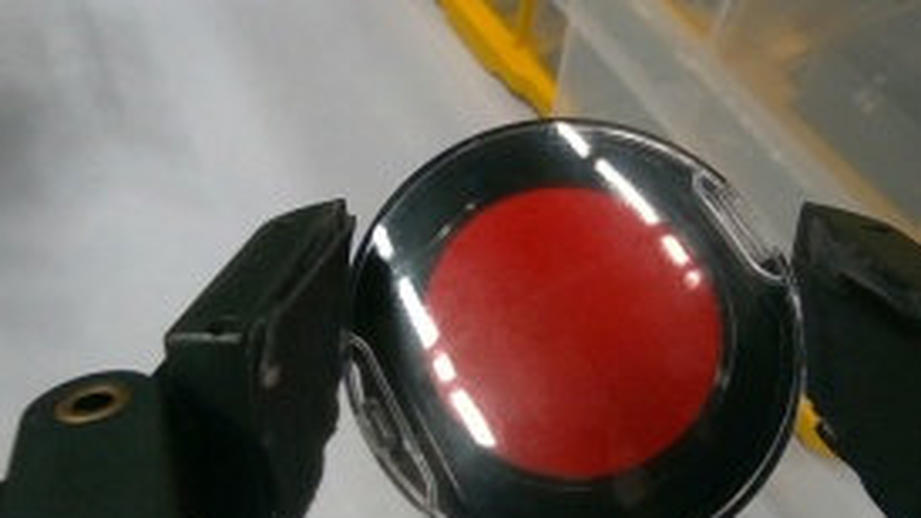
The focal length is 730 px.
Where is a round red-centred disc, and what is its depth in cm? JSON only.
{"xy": [573, 341], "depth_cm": 8.1}
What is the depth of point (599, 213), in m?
0.087
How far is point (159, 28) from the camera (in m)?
0.425
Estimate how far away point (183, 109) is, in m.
0.392
